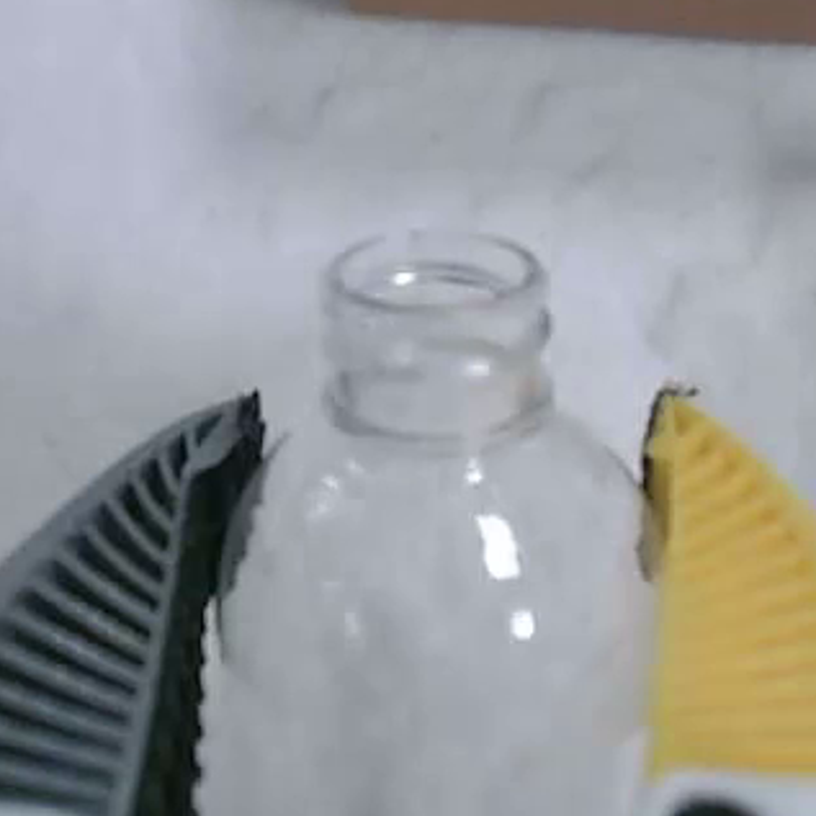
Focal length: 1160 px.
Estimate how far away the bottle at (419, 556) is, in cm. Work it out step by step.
Actual size ≈ 3.8 cm
Opposite edges: (250, 541), (645, 578)
Apparent size = sqrt((645 - 250)^2 + (578 - 541)^2) = 397 px
Depth = focal length * actual size / apparent size = 1160 * 3.8 / 397 = 11.1 cm
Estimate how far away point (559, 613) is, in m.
0.106
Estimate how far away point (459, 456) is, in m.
0.114
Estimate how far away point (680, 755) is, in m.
0.086
